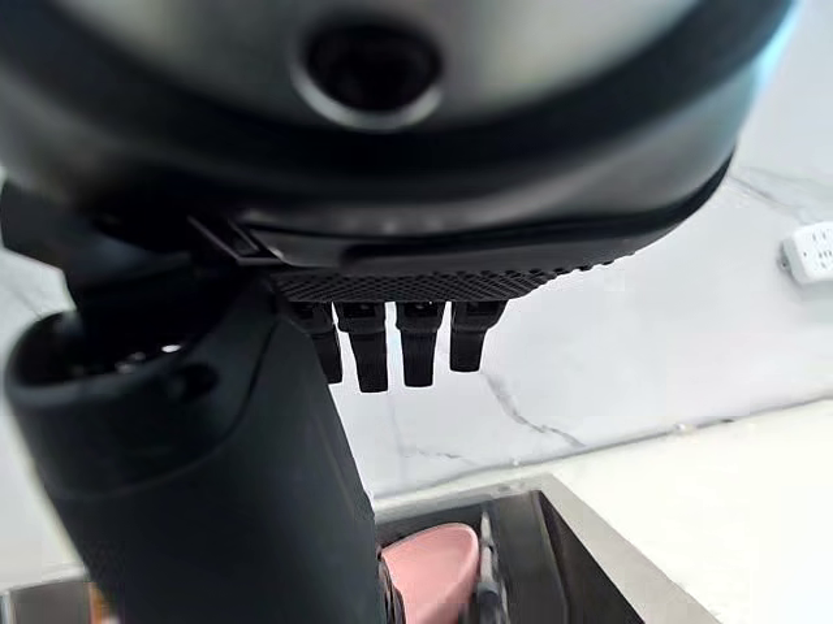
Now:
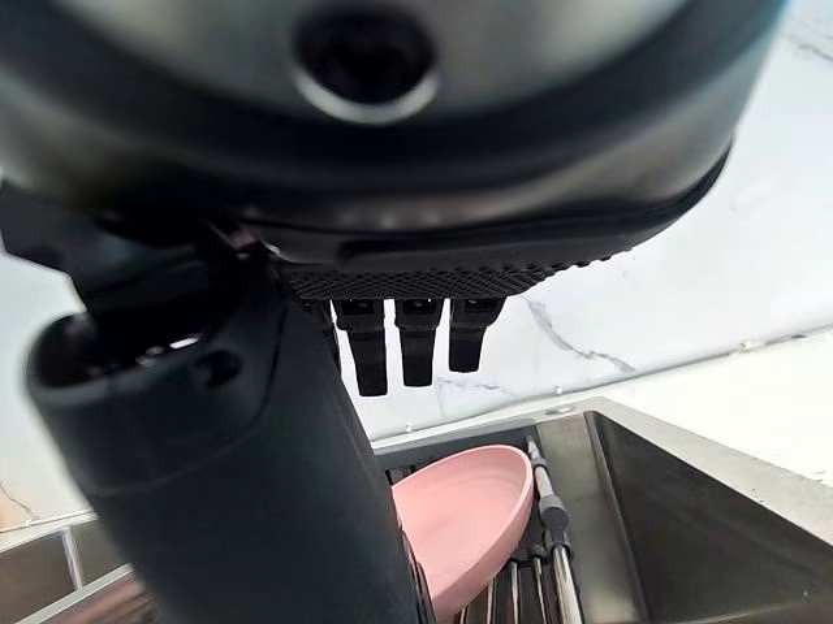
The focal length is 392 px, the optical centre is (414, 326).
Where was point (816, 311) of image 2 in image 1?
[741, 398]
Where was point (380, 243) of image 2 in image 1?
on the gripper
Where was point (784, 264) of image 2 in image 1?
[711, 355]
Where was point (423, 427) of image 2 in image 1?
[384, 494]
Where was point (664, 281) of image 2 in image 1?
[609, 364]
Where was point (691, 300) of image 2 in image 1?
[633, 383]
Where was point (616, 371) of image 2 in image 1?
[566, 445]
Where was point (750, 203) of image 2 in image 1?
[680, 300]
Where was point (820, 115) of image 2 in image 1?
[738, 228]
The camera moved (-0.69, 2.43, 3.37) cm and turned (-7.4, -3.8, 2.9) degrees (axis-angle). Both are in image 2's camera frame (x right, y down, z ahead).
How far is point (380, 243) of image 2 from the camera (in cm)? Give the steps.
In image 1: it moves with the camera, so can't triangulate
Estimated depth ≈ 6.2 cm
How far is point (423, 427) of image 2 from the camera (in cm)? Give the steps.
In image 1: (384, 494)
Lens distortion: small
With the camera's turn undone = (384, 494) rotated by (7.4, 3.8, -2.9) degrees = (418, 437)
Parallax in y = 437 - 427 = 10 px
Pixels from centre = 437 - 326 = 111 px
Depth = (focal length * move down - pixels from centre * move ahead) / parallax = (392 * 2.43 - 111 * 3.37) / 10 = (952.56 - 374.07) / 10 = 578.49 / 10 = 57.8 cm
